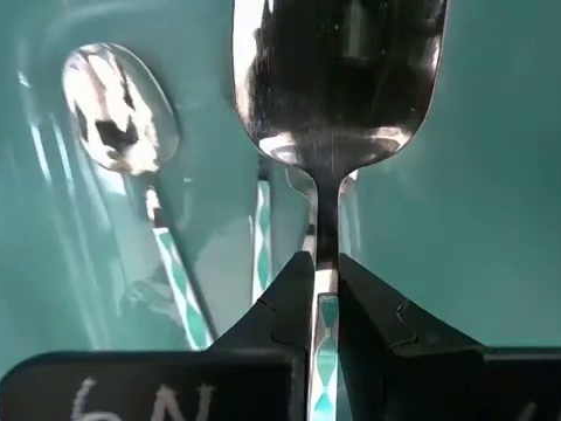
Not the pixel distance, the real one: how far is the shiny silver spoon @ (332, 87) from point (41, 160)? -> 152 mm
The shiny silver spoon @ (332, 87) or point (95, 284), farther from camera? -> Point (95, 284)
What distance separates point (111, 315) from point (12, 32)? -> 141 mm
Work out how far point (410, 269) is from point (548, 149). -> 108 mm
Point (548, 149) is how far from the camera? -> 216 mm
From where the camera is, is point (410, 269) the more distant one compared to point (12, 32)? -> Yes
